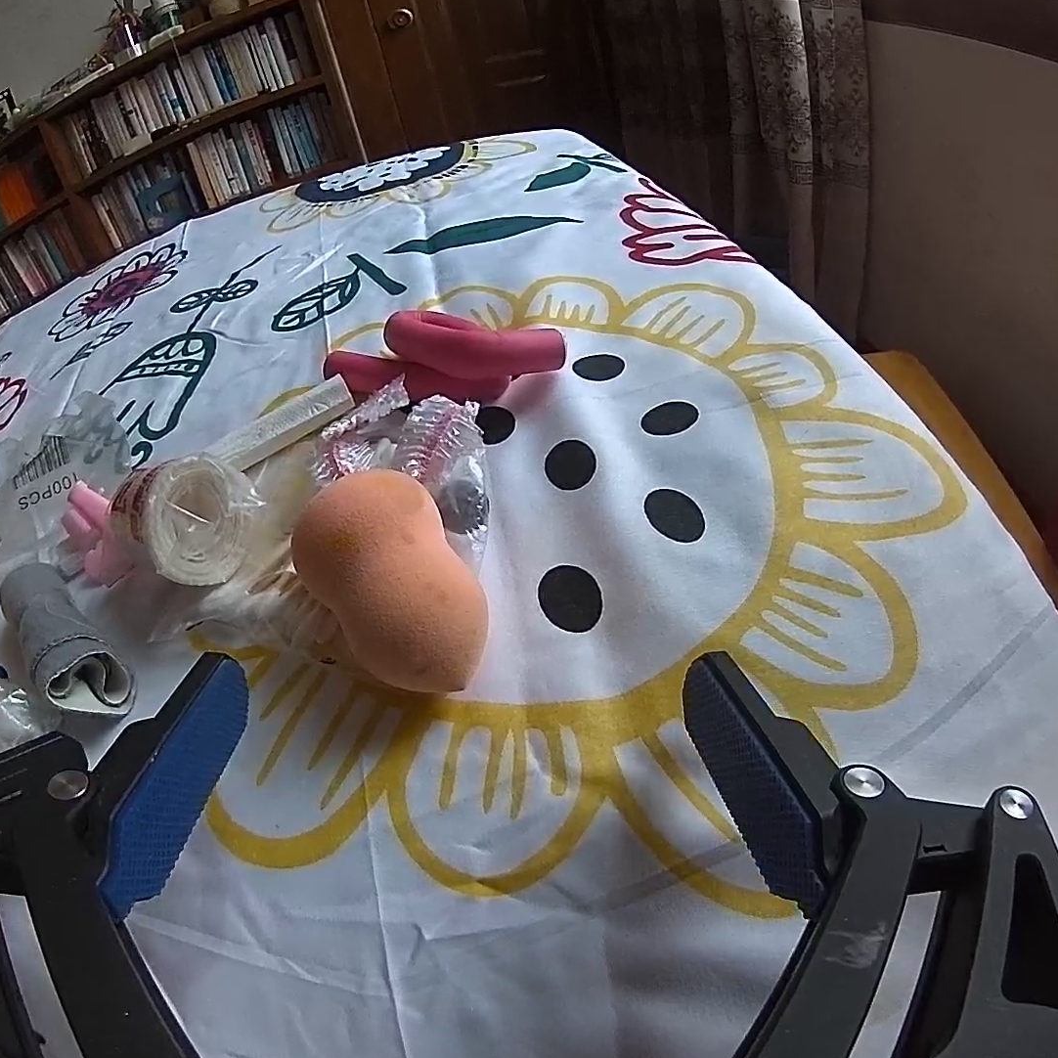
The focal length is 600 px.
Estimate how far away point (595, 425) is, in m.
0.19
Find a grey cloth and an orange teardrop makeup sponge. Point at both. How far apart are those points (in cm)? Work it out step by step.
Grey cloth: pixel (71, 664), depth ~ 13.4 cm
Orange teardrop makeup sponge: pixel (370, 550), depth ~ 13.2 cm
Gap across the image ~ 9.4 cm
Depth gap = 13.4 - 13.2 = 0.2 cm
Total distance = sqrt(gap across the image**2 + depth gap**2) = sqrt(9.4**2 + 0.2**2) = 9.4 cm
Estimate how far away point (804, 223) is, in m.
1.03
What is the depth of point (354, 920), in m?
0.10
